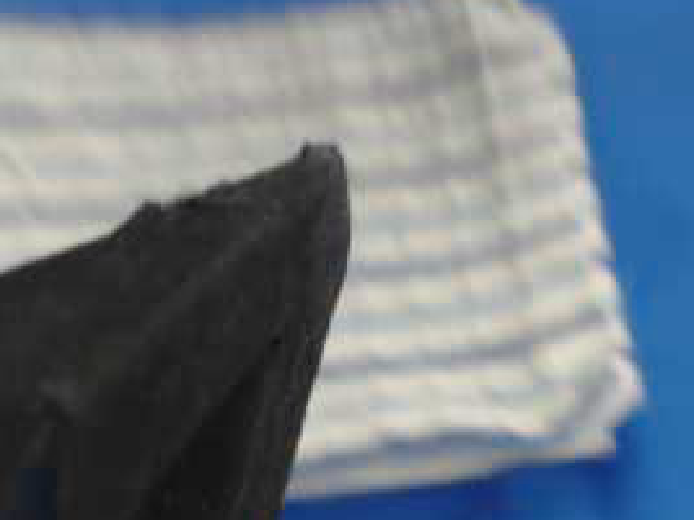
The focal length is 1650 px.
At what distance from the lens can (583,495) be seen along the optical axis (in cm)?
38.9

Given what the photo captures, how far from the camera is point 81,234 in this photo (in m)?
0.436

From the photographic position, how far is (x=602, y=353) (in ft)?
1.310

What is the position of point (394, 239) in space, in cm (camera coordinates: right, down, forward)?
(1.2, -0.5, 42.8)

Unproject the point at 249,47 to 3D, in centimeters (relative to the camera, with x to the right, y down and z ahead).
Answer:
(-2.7, -6.0, 46.4)

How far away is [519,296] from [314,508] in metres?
0.073

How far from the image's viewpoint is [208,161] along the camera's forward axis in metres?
0.445

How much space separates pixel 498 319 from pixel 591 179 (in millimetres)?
47

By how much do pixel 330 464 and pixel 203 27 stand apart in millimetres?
142

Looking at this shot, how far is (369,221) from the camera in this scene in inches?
17.00

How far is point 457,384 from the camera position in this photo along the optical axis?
0.404 meters

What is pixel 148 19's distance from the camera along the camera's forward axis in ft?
1.554

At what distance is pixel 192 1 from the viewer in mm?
476

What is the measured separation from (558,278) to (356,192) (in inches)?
2.34

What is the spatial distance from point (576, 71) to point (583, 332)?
85 mm

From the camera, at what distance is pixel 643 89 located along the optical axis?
0.447 metres

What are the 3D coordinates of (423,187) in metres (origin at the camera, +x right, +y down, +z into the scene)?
(0.020, -0.019, 0.436)

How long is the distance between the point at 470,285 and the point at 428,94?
2.38 inches
